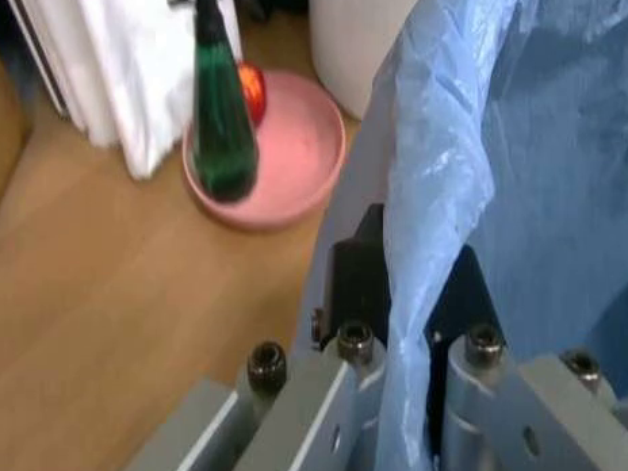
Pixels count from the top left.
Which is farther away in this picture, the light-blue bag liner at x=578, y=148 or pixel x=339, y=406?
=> the light-blue bag liner at x=578, y=148
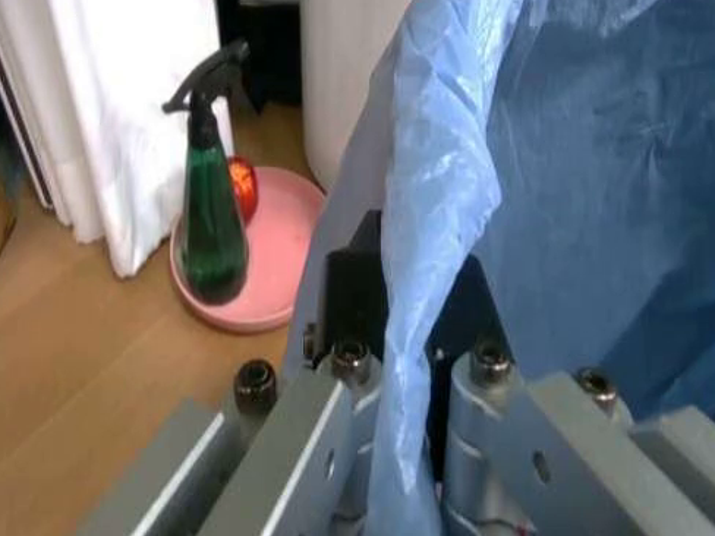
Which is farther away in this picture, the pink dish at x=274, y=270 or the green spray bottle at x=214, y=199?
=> the pink dish
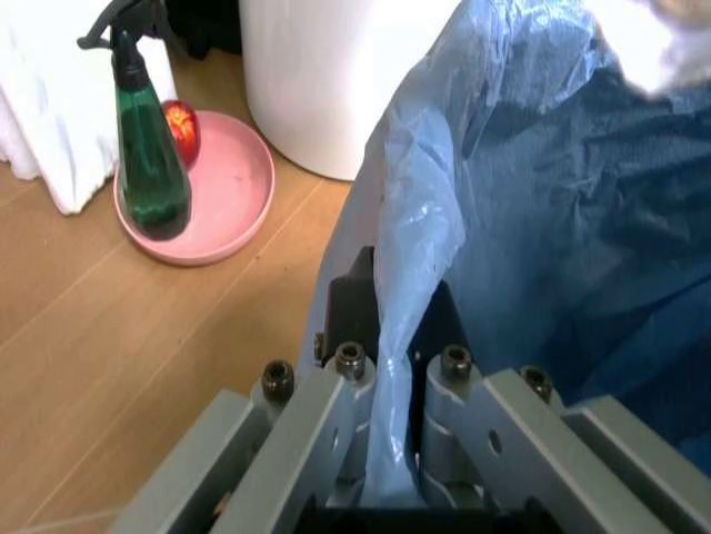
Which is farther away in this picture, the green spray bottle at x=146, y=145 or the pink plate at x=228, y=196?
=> the pink plate
